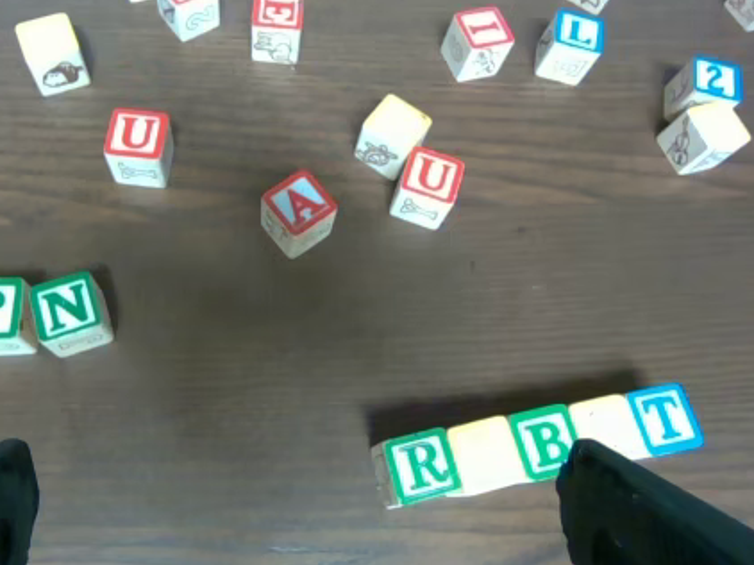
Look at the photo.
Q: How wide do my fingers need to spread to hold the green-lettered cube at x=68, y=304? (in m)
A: 0.032 metres
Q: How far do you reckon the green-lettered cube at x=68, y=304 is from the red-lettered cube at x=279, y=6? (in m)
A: 0.216 metres
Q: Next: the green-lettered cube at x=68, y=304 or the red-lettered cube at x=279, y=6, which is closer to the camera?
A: the green-lettered cube
